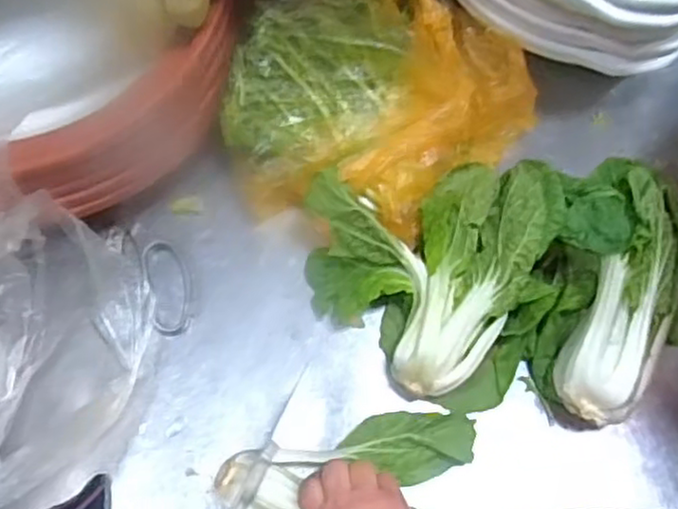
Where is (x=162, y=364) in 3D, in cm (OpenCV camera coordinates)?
(-15.7, 9.7, 60.7)

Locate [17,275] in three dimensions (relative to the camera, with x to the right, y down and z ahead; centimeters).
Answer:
(-25.4, 1.7, 53.6)

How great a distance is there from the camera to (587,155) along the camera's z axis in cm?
67.9

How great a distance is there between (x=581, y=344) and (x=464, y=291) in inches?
3.94

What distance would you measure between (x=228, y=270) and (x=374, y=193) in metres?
0.151

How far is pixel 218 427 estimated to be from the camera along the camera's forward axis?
579mm

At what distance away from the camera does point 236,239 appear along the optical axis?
63.5 cm

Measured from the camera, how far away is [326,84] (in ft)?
1.948

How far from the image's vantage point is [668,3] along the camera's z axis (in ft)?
1.849

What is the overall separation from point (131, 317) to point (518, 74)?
0.405 m

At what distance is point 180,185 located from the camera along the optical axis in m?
0.643

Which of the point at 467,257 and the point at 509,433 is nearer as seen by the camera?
the point at 467,257

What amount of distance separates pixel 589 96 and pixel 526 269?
262 millimetres

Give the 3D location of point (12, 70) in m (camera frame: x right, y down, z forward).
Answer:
(-0.224, -0.126, 0.464)

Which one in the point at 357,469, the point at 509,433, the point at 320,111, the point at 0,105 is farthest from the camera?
the point at 509,433

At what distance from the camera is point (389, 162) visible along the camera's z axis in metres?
0.579

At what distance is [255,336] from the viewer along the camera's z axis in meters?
0.613

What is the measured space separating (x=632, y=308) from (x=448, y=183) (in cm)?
17.9

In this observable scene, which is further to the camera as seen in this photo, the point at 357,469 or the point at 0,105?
the point at 357,469

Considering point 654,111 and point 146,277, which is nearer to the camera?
point 146,277

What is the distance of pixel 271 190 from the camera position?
0.582 meters

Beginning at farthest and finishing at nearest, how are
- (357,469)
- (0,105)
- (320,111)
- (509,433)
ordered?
(509,433), (320,111), (357,469), (0,105)

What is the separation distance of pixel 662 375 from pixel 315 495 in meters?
0.317
